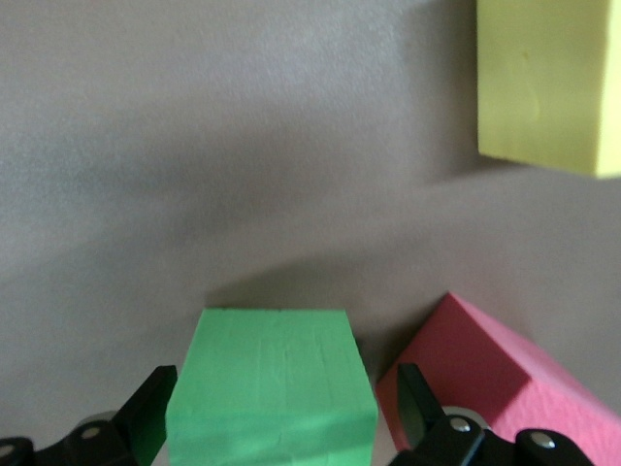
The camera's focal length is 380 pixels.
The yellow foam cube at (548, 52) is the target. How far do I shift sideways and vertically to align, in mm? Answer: 75 mm to the right and 116 mm up
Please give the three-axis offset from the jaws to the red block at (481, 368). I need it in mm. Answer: 70 mm to the right, 16 mm up and 32 mm back
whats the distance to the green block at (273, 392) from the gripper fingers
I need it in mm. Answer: 52 mm
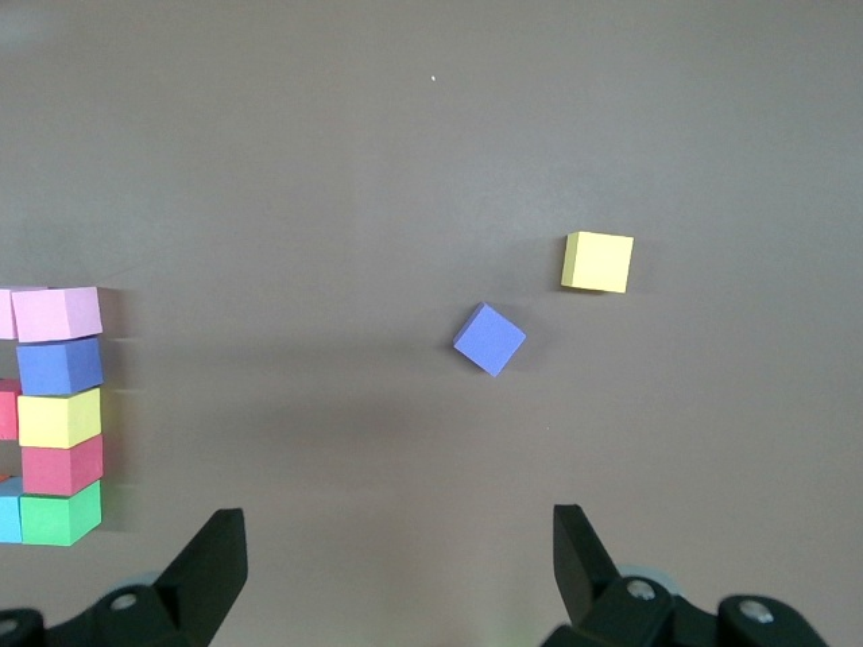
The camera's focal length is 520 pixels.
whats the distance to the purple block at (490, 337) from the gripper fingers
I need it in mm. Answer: 436 mm
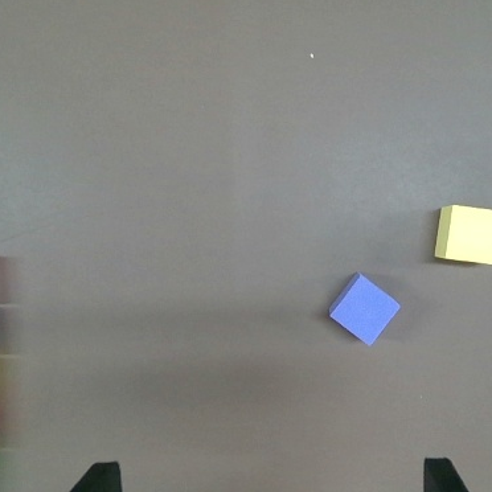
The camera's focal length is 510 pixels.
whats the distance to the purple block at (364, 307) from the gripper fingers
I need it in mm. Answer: 439 mm
